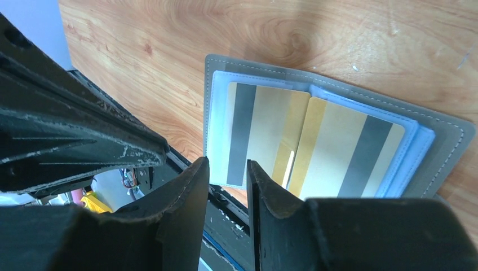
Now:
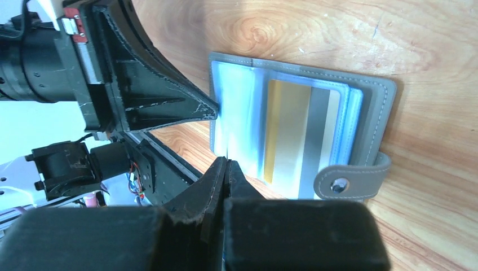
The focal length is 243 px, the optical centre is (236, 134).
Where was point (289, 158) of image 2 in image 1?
[326, 185]
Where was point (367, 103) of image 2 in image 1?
[439, 142]
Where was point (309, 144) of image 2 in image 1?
[355, 175]
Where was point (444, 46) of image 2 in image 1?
out of view
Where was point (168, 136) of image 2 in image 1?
[171, 135]
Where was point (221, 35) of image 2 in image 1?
[248, 34]
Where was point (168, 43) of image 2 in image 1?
[175, 33]
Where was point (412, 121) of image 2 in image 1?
out of view
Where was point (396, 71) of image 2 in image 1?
out of view
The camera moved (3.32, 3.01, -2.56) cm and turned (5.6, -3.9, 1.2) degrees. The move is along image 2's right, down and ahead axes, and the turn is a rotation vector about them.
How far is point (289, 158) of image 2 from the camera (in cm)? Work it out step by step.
Match in image 1: (326, 185)
Lens distortion: small
With the camera's turn undone = (326, 185) rotated by (-5.6, 3.9, -1.2) degrees = (349, 210)
Disparity in x = 349 - 289 = 60 px
Pixels from centre = 349 - 236 = 113 px
Depth = (focal length * move right - pixels from centre * move ahead) / disparity = (243 * 3.32 - 113 * (-2.56)) / 60 = (806.76 - (-289.28)) / 60 = 1096.04 / 60 = 18.3 cm
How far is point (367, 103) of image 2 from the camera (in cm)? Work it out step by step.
Match in image 1: (439, 142)
Lens distortion: small
With the camera's turn undone = (439, 142) rotated by (-5.6, 3.9, -1.2) degrees = (471, 162)
Disparity in x = 471 - 367 = 104 px
Pixels from centre = 471 - 236 = 235 px
Depth = (focal length * move right - pixels from centre * move ahead) / disparity = (243 * 3.32 - 235 * (-2.56)) / 104 = (806.76 - (-601.6)) / 104 = 1408.36 / 104 = 13.5 cm
